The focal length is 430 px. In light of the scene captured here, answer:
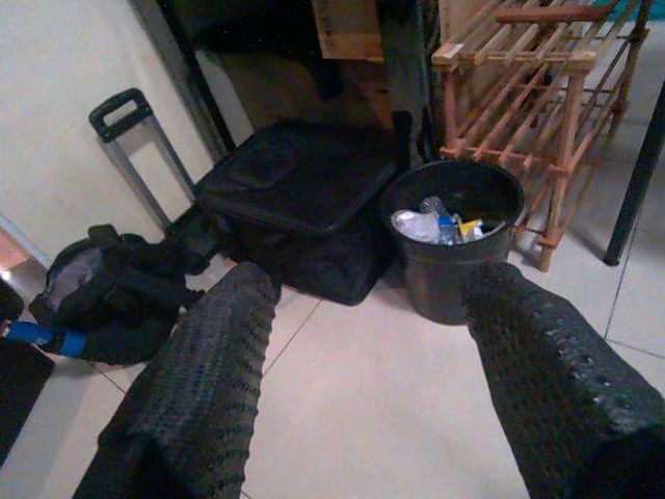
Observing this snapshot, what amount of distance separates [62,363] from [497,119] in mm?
1200

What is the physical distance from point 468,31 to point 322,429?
776 millimetres

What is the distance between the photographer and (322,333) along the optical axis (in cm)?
93.3

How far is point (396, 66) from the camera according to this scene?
0.748 meters

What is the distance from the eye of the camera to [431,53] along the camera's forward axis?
737 mm

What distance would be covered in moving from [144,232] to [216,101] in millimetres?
435

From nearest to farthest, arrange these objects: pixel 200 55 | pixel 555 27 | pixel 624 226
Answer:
pixel 555 27 → pixel 624 226 → pixel 200 55

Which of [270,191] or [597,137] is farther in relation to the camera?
[597,137]

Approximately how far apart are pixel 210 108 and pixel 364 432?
902 mm

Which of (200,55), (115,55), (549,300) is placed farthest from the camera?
(200,55)

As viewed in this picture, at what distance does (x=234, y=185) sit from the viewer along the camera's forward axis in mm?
1011

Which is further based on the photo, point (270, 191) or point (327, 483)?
point (270, 191)

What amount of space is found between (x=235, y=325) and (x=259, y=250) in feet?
3.042

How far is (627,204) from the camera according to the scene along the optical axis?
0.773 metres

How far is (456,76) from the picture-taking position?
0.742 meters

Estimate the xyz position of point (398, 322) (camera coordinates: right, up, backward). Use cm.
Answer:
(13.6, -15.7, -90.4)

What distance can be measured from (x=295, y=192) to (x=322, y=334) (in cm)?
31.5

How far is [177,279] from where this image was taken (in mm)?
1006

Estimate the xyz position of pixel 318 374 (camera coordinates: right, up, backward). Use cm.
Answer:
(-3.3, -25.8, -86.8)

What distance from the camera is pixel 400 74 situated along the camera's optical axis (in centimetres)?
75.7

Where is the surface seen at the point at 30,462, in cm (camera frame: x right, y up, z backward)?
(-62.7, -44.0, -87.4)

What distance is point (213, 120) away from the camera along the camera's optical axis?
116.9 cm
